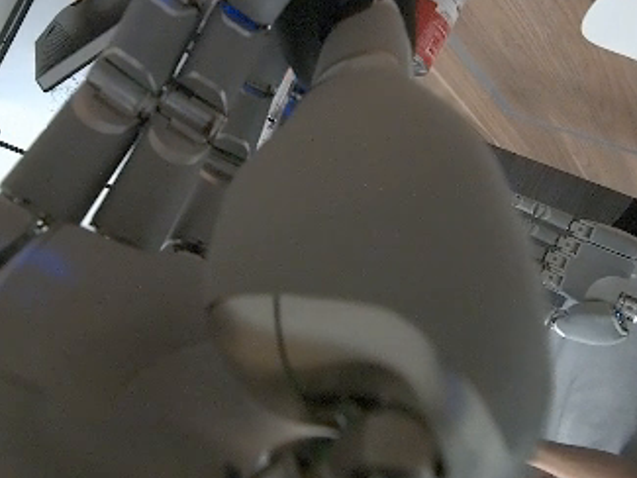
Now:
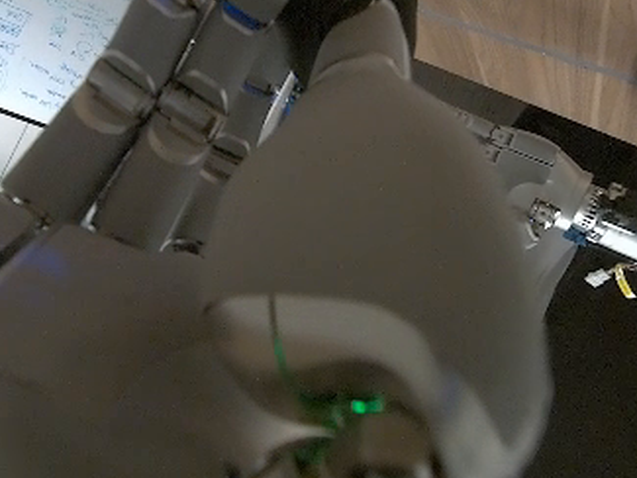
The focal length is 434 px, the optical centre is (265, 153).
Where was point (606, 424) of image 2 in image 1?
out of view
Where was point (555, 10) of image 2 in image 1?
out of view
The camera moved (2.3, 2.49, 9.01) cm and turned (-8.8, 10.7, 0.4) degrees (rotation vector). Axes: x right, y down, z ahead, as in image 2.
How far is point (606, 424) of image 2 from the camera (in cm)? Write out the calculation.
Match in image 1: out of view, so can't triangulate
Depth ≈ 112.5 cm
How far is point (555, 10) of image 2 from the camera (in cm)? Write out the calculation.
Match in image 1: out of view, so can't triangulate
Depth ≈ 45.8 cm
